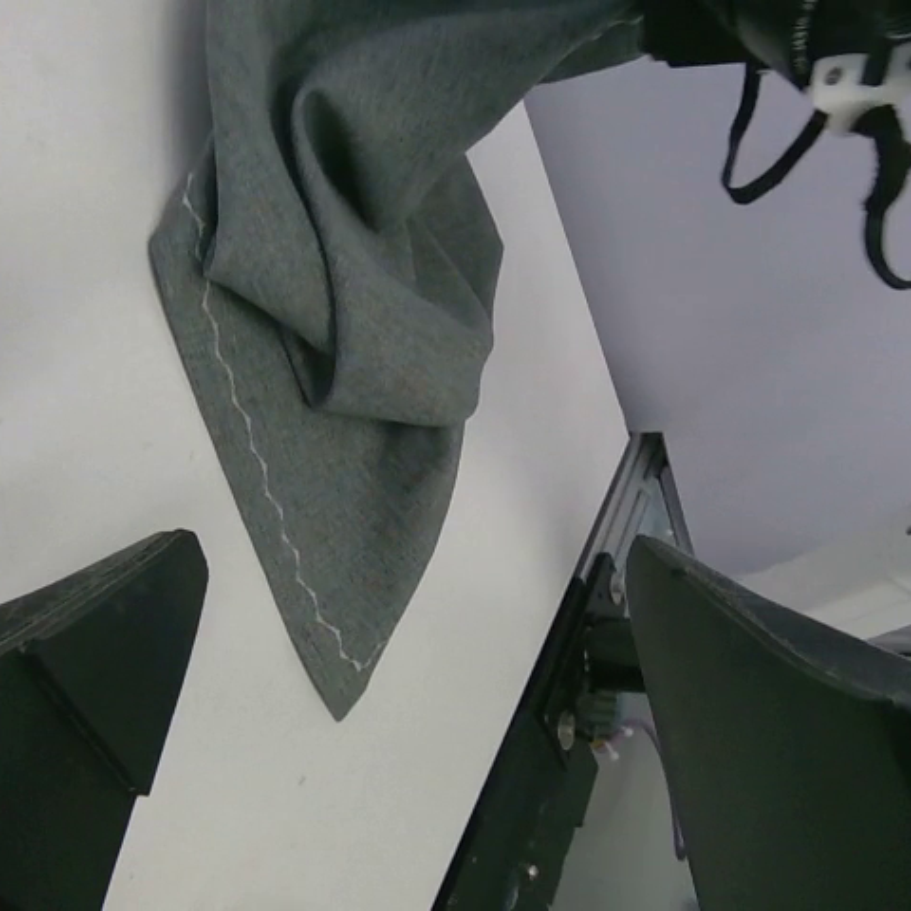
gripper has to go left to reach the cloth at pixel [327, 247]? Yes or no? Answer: yes
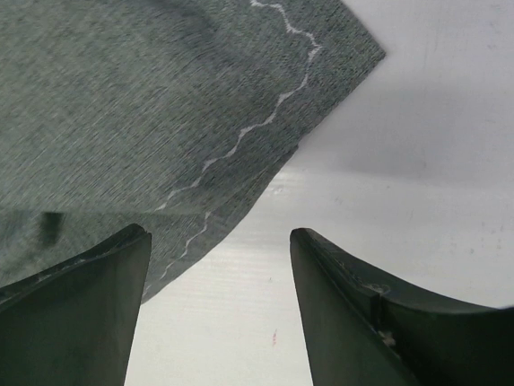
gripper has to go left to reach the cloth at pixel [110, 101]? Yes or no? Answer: yes
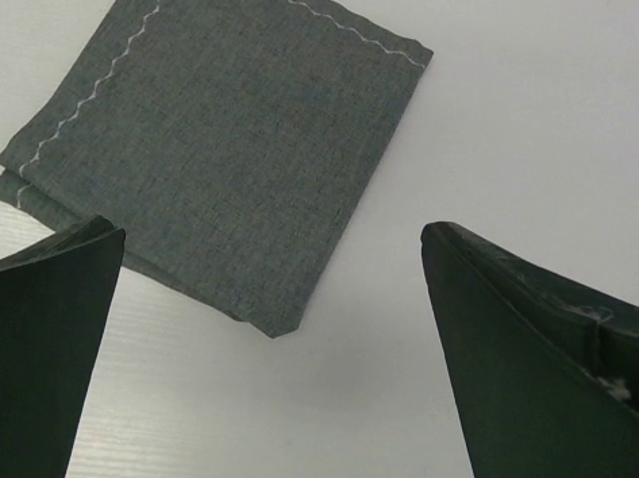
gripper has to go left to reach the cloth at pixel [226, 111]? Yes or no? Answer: yes
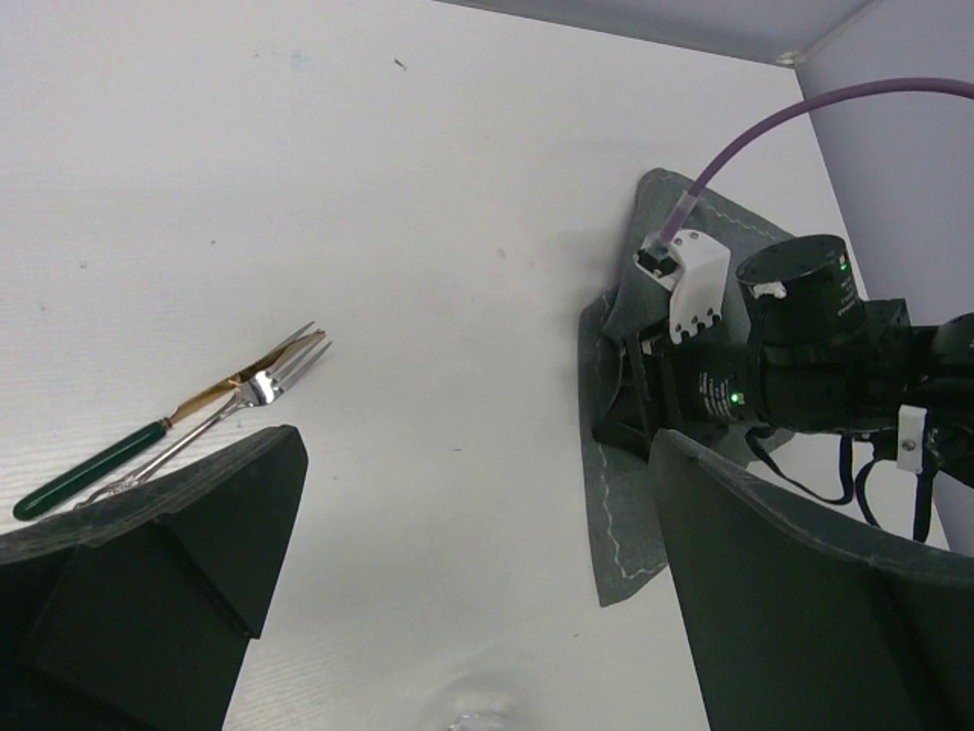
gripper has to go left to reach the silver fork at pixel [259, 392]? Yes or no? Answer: yes
